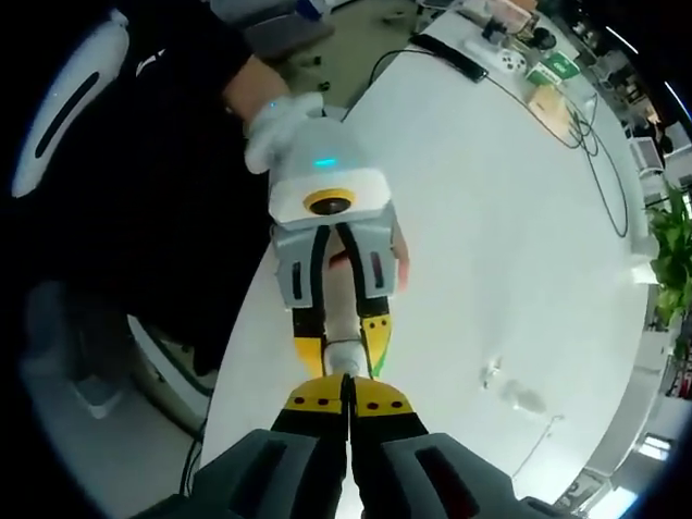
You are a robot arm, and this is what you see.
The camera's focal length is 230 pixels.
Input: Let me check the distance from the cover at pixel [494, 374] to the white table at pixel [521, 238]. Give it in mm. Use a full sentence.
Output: The cover at pixel [494, 374] and the white table at pixel [521, 238] are 192 millimetres apart.
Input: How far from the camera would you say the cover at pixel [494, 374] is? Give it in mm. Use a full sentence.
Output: The distance between the lens and the cover at pixel [494, 374] is 234 millimetres.
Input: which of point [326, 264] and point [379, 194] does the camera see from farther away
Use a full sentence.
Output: Looking at point [326, 264] and point [379, 194], the one further back is point [326, 264].
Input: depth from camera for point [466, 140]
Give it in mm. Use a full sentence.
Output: Looking through the camera, point [466, 140] is about 268 millimetres away.
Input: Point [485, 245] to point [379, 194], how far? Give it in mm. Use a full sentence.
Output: A string stretched from point [485, 245] to point [379, 194] would measure 202 millimetres.
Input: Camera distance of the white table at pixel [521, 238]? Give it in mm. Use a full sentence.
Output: The distance between the camera and the white table at pixel [521, 238] comes out to 255 millimetres.
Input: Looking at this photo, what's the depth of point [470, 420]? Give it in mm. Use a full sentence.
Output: Point [470, 420] appears at a camera distance of 225 millimetres.
